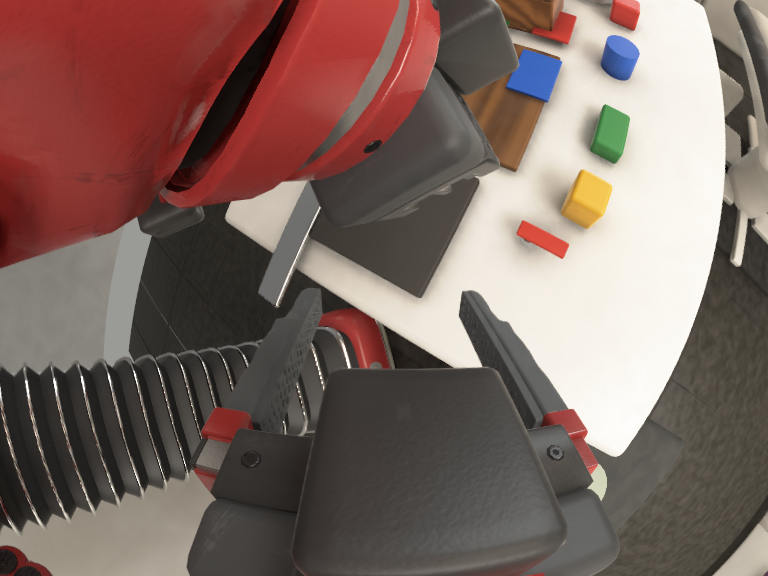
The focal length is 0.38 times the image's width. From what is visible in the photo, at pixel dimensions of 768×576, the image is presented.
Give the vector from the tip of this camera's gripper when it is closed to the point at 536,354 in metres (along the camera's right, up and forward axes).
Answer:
(0.167, -0.066, 0.125)

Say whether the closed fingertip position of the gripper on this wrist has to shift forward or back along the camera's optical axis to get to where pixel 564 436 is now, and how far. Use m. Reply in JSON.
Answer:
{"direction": "back", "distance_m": 0.113}

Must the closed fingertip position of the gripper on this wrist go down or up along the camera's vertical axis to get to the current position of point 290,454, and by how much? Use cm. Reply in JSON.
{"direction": "down", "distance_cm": 2.7}

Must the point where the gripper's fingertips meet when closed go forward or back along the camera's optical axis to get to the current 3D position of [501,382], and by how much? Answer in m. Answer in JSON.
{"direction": "back", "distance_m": 0.122}

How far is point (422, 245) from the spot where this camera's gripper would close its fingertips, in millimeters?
182

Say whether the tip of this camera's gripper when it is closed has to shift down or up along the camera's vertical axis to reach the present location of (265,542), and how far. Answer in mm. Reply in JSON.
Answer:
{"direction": "down", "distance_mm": 35}

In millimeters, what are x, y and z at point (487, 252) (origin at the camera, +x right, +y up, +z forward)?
(119, 41, 321)

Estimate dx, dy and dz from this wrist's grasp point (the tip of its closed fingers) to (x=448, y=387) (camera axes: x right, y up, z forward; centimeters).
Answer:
(0.6, -0.8, -12.4)

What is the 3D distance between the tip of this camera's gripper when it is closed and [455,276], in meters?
0.185

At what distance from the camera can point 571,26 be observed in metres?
0.256

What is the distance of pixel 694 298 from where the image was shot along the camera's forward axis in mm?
214

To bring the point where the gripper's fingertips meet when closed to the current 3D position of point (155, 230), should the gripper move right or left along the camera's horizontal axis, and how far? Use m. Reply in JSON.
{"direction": "left", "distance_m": 0.088}

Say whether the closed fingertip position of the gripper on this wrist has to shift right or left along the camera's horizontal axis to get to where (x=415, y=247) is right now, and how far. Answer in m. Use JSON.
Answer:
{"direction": "right", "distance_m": 0.033}

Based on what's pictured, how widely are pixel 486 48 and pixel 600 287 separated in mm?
317

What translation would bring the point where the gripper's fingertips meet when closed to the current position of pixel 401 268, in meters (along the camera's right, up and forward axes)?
(0.016, 0.031, 0.176)

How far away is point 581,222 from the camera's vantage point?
267 mm

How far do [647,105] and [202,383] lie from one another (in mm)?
1048

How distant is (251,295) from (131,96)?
1612 mm

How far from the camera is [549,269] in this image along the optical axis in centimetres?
29.3

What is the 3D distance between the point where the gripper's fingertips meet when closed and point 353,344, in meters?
0.818
